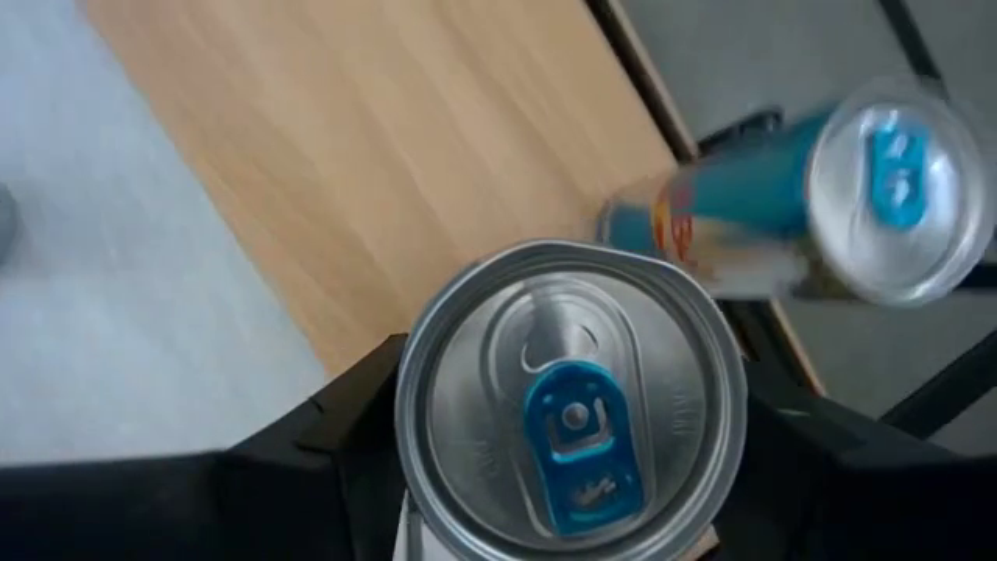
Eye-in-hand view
[request] I need the slim blue-and-silver aluminium beverage can at (838,209) at the silver can at (572,390). Do I move it left or right in the picture?
[reply] Left.
[request] gripper goes 0.031 meters forward, fingertips past the slim blue-and-silver aluminium beverage can at (838,209)? (Y/N)
[reply] Y.
[request] Vertical direction only, in the image: which way is the slim blue-and-silver aluminium beverage can at (838,209) from the silver can at (572,390), up or down?
[reply] Up.
[request] Is the silver can at (572,390) a place that the slim blue-and-silver aluminium beverage can at (838,209) reaches by moving closer to the camera or farther from the camera?
[reply] Closer.
